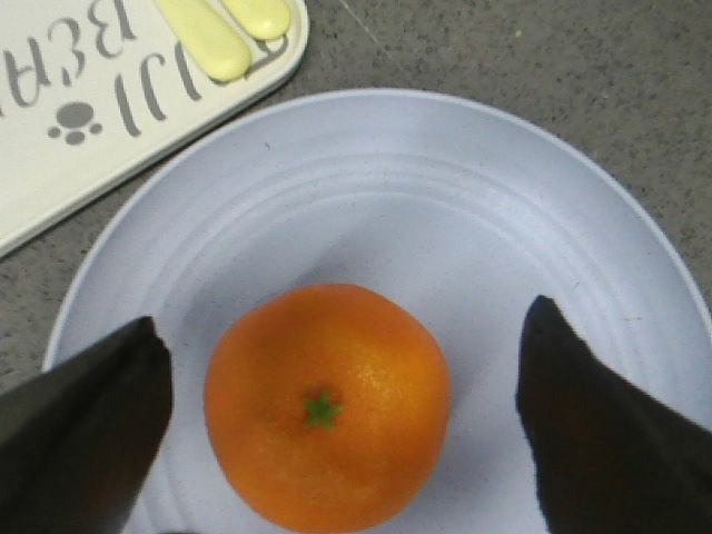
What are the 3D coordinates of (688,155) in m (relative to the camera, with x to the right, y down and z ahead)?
(0.147, -0.039, 0.244)

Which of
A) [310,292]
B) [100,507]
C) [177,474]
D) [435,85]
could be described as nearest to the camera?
[100,507]

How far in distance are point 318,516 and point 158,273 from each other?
104 millimetres

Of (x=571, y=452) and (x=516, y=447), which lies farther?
(x=516, y=447)

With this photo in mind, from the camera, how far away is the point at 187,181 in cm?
20.0

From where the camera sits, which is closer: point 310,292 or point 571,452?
point 571,452

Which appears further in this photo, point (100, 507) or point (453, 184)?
point (453, 184)

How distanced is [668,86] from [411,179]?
0.133m

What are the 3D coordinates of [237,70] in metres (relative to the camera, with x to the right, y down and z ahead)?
(-0.051, -0.073, 0.234)

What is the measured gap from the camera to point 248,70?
23.7cm

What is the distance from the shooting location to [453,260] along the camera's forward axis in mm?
222

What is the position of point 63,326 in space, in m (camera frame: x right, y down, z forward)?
(-0.094, 0.027, 0.176)

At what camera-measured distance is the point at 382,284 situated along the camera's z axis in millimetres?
218

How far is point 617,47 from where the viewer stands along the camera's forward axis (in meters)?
0.259

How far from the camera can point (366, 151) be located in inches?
8.67

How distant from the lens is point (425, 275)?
0.220m

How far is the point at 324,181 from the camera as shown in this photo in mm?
221

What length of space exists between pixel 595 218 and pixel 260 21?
0.534 ft

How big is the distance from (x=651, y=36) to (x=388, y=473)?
0.237 metres

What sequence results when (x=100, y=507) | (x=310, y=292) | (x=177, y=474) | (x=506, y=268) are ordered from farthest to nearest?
(x=506, y=268) > (x=177, y=474) > (x=310, y=292) > (x=100, y=507)

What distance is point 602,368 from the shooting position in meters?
0.087

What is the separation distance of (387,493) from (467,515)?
0.214 ft

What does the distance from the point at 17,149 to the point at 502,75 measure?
0.211 meters
